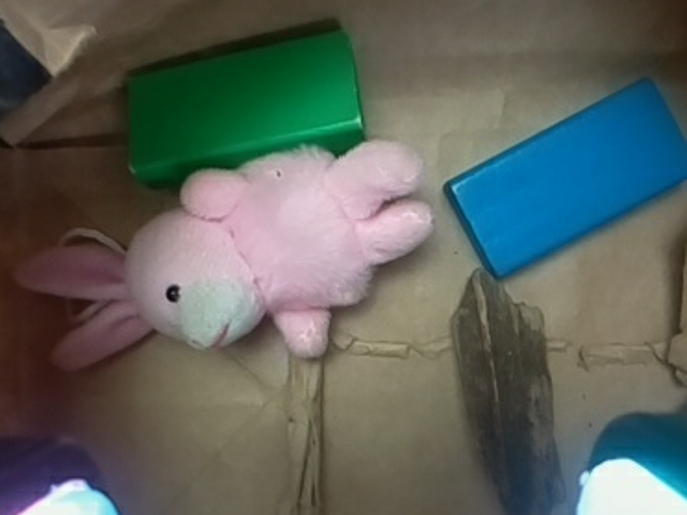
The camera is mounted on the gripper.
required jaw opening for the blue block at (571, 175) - 29 mm
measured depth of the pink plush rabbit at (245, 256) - 148 mm
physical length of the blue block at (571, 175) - 63 mm
